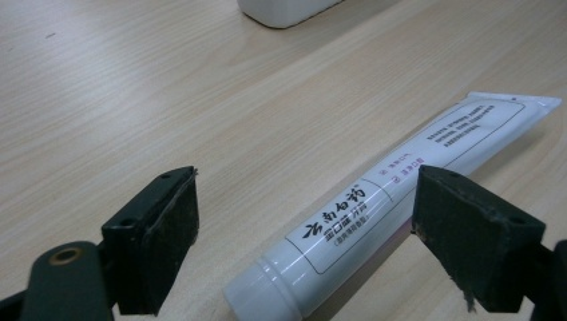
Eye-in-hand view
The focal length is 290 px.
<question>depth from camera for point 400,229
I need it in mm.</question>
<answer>130 mm.</answer>
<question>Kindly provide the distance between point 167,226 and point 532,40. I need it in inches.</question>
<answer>11.9 in.</answer>
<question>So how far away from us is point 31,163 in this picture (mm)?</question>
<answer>171 mm.</answer>
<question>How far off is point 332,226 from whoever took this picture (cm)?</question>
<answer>11.5 cm.</answer>
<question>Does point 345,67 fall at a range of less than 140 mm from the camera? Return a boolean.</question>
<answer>False</answer>
